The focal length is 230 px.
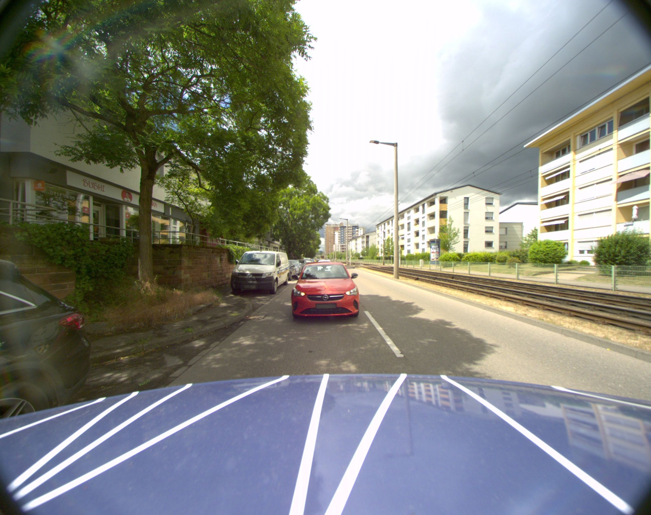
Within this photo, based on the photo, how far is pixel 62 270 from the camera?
13.6 feet

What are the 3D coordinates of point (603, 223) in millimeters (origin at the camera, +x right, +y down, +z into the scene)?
(24651, -3224, 20345)

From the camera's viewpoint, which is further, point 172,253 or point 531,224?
point 531,224

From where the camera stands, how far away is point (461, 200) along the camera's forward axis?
42571mm

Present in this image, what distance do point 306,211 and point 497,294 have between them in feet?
76.7

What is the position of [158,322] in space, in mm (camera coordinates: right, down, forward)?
(-3547, 1297, 4808)

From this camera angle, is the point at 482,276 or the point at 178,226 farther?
the point at 482,276

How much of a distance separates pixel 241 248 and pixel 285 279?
4265 millimetres

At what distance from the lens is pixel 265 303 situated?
849 cm

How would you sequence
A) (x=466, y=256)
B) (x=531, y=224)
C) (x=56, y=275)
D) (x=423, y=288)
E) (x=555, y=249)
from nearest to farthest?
1. (x=56, y=275)
2. (x=423, y=288)
3. (x=555, y=249)
4. (x=466, y=256)
5. (x=531, y=224)

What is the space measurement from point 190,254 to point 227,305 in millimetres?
2551

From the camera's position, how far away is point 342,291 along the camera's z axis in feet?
18.2

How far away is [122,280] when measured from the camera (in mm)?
6829

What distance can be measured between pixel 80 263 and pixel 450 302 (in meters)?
9.78

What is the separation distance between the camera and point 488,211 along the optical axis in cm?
4280

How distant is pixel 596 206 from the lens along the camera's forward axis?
20.8 metres

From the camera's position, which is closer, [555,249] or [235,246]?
[235,246]

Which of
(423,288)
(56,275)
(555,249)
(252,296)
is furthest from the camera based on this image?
(555,249)

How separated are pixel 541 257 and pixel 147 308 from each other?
94.3 ft

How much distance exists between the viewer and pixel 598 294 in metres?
10.2

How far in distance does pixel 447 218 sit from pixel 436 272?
72.8ft

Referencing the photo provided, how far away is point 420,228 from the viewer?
49.7m

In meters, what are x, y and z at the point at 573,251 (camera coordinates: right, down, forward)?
(24.74, -0.90, 22.92)
